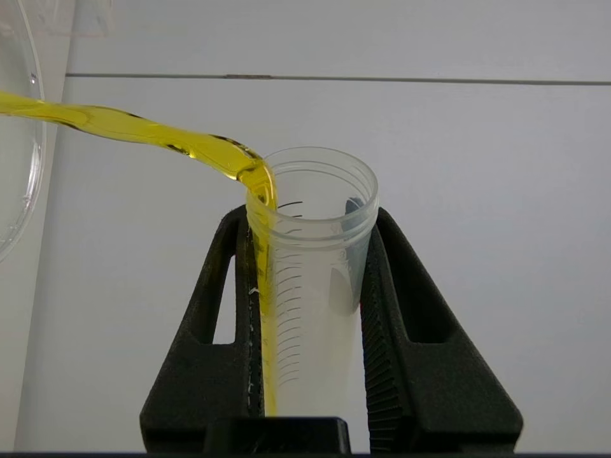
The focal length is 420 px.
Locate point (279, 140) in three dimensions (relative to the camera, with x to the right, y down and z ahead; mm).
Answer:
(-26, -83, 393)

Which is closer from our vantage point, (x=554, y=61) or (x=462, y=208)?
(x=462, y=208)

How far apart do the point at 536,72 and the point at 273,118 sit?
0.915 feet

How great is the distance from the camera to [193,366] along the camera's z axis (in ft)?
0.333

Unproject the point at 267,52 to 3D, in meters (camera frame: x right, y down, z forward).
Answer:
(-0.039, -0.179, 0.420)

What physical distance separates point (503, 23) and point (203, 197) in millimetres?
367

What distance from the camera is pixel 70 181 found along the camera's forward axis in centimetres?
35.2

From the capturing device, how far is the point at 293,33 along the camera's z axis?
43.0cm

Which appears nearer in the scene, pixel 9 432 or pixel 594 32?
pixel 9 432

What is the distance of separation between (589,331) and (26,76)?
1.679 ft

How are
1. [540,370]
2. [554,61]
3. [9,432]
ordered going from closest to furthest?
[9,432], [540,370], [554,61]

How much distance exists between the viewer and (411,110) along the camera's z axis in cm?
41.9

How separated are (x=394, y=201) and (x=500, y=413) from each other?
0.305 m

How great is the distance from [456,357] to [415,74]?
0.382 meters

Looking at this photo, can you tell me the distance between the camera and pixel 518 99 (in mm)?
437

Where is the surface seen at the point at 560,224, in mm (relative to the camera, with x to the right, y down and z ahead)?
(235, -4, 403)

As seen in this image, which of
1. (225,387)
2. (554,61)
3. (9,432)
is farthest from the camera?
(554,61)

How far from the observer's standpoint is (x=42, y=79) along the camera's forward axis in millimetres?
331

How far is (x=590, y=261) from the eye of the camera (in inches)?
15.60

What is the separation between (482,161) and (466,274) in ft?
0.374

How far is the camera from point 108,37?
401 mm

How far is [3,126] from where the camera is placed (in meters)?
0.271

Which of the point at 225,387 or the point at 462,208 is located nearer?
the point at 225,387
